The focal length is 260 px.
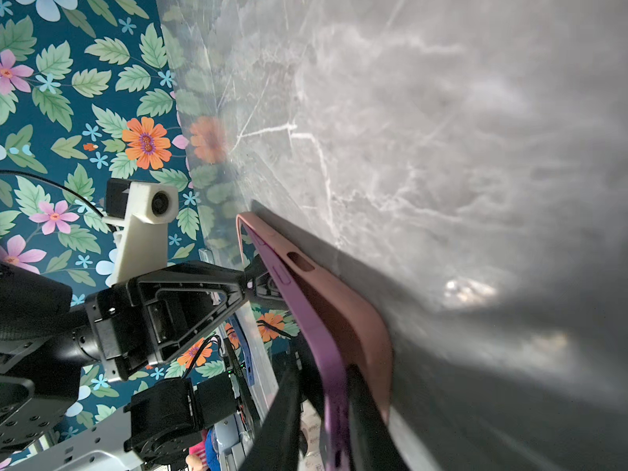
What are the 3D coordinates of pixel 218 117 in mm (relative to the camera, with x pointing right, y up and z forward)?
(-85, 99, 235)

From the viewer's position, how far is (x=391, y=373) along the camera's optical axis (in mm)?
87

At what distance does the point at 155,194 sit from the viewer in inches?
8.80

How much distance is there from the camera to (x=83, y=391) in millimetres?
644

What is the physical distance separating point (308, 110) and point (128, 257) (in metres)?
0.196

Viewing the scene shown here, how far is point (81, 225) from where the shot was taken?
1.900ft

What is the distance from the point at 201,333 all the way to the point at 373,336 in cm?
17.1

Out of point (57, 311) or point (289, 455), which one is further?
point (57, 311)

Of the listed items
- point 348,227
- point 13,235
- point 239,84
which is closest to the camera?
point 348,227

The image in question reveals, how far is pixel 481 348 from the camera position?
58mm

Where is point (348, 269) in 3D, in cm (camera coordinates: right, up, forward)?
(1.3, -1.2, 9.9)

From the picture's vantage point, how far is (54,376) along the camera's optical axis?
0.239m

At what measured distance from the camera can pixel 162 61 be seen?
57.8cm

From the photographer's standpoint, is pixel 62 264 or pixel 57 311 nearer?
pixel 57 311

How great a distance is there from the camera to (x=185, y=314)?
0.220 m

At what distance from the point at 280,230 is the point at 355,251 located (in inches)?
2.79

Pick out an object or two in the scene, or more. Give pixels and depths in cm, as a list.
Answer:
- phone (328, 350): 7.9 cm
- pink case (359, 322): 8.5 cm

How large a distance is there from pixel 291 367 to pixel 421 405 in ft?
0.136
